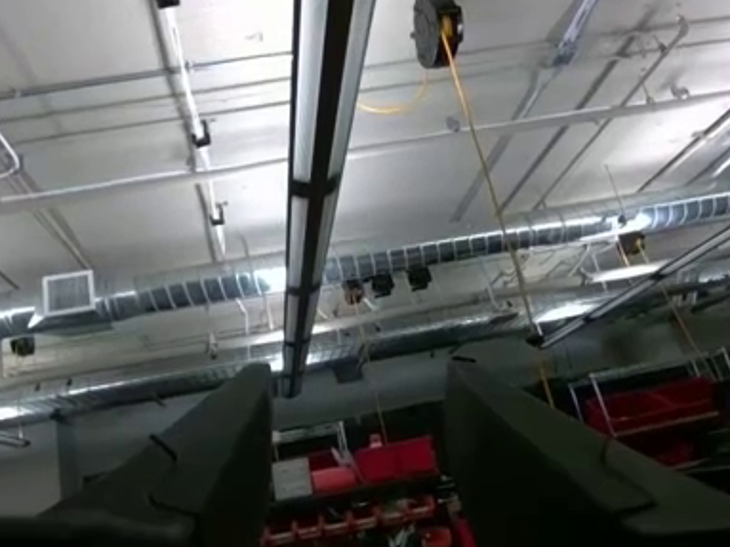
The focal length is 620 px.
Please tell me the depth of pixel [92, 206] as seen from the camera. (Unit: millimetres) About 3220 millimetres.
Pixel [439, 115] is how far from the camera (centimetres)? Its depth is about 319.2 centimetres.
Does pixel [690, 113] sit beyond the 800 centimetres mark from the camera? Nope.
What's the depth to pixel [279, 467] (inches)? It's 87.3 inches away.
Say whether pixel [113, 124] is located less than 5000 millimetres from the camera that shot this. Yep.
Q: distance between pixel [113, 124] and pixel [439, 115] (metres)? It's about 1.597 metres.
